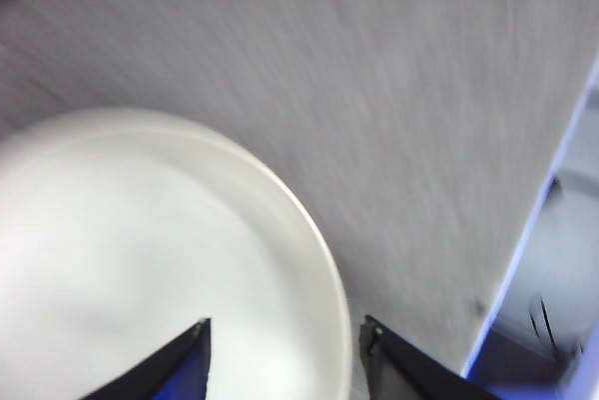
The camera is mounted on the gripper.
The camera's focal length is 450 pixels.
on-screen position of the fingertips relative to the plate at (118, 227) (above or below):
Below.
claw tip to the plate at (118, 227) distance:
13.4 centimetres.
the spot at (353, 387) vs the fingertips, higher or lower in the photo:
Lower.
